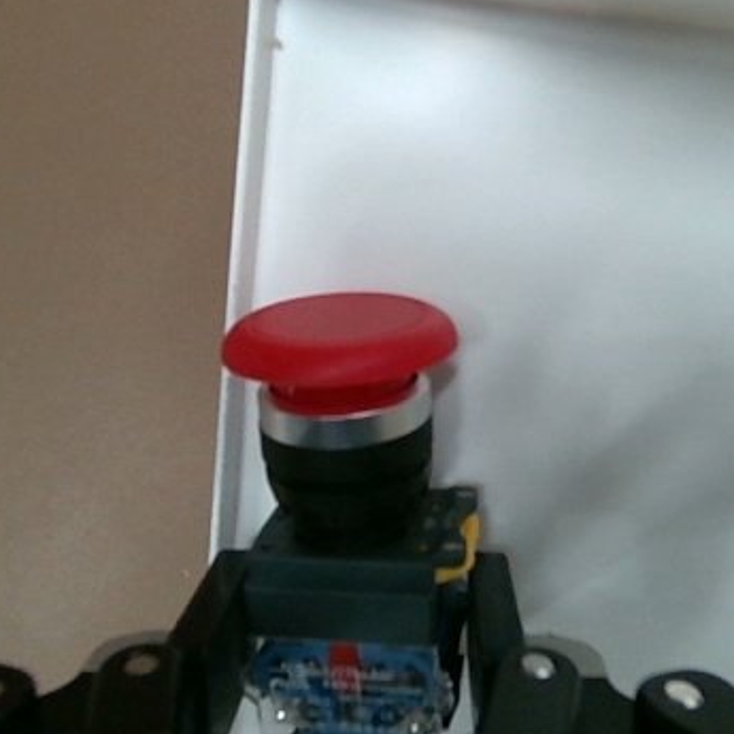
Taking its longest dimension, the red cap at [332, 352] measures about 3.8 centimeters.
The red cap at [332, 352] has a depth from the camera of 13.0 centimeters.
